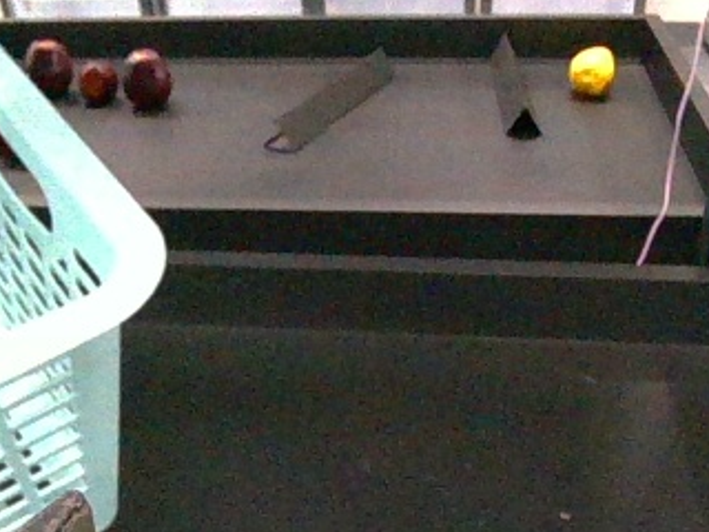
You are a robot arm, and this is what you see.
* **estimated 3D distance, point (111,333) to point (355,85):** 1115 mm
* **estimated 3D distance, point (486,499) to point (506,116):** 743 mm
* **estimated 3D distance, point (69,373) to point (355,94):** 1100 mm
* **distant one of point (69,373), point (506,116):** point (506,116)
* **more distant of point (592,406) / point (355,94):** point (355,94)
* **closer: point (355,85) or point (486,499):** point (486,499)
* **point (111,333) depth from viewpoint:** 299 mm
